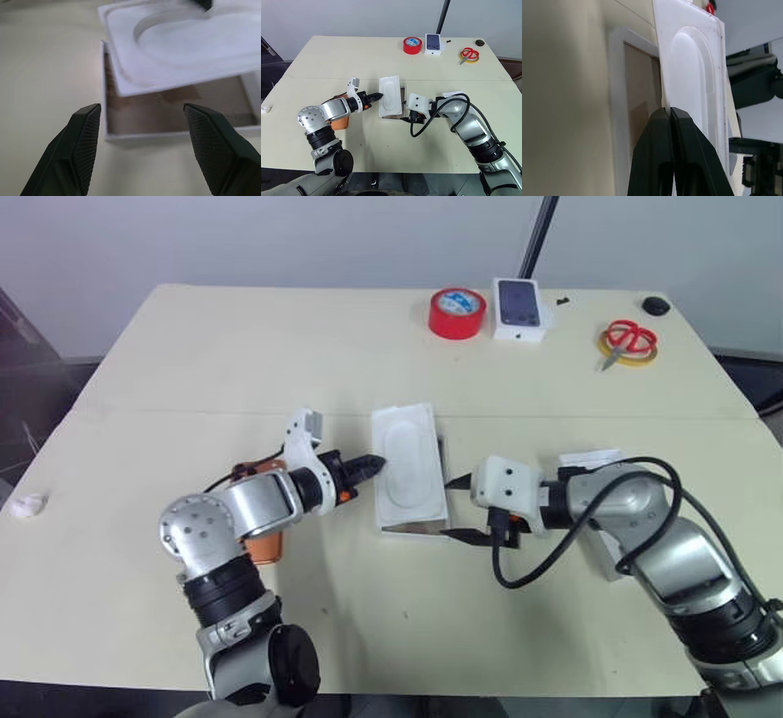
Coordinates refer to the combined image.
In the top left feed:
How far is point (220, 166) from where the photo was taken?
0.064 meters

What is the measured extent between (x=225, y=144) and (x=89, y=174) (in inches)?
2.37

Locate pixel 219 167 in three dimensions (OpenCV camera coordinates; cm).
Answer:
(3.7, 2.9, 6.5)

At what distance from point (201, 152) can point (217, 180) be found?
0.59 inches

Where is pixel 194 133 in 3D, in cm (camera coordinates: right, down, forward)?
(3.7, 2.0, 9.0)

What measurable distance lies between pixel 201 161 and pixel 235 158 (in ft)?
0.084

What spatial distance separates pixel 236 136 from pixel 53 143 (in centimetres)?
7.2

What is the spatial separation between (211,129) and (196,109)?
1.9 cm

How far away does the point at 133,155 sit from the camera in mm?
151

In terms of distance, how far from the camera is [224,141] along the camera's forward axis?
6.2cm

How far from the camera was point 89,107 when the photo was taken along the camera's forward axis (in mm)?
91

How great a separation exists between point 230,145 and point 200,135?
0.066 feet

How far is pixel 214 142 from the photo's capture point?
6.7 cm

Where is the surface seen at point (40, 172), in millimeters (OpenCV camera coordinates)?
(-30, 26, 55)

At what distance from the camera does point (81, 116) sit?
75mm

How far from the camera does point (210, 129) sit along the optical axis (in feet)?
0.232

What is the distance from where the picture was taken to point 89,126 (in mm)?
77

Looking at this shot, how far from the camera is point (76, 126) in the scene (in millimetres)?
69
